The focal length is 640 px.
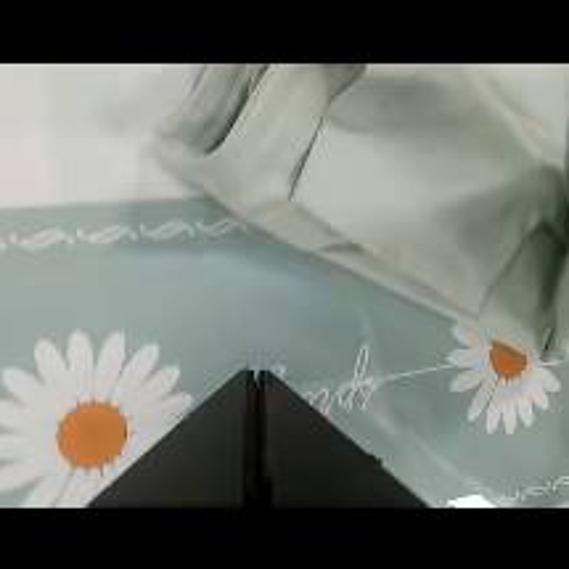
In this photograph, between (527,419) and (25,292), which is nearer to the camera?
(25,292)

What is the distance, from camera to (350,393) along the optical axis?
0.43m

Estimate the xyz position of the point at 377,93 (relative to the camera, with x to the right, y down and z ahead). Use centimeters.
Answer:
(5.9, -12.3, 41.3)

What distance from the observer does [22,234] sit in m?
0.33

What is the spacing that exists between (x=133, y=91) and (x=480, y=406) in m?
0.33

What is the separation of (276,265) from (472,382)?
0.597 ft

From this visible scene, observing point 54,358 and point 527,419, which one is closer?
point 54,358

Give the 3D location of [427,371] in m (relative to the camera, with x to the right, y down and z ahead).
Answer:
(0.102, 0.062, 0.455)

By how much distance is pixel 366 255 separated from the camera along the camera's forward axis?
0.43m

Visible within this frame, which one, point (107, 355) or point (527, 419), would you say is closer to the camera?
point (107, 355)

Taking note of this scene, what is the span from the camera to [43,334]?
1.112 ft

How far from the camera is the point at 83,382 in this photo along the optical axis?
13.68 inches

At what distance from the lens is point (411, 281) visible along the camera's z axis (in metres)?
0.45

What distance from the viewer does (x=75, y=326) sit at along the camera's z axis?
1.136ft

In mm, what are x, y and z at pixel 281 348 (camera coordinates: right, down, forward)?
(-2, 40, 403)

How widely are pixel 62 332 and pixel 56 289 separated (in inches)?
0.92

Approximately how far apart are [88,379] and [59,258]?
0.226 feet

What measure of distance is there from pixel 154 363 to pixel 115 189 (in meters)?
0.10

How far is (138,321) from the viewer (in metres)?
0.36

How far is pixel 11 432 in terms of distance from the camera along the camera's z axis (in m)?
0.33

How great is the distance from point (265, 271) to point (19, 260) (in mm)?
144
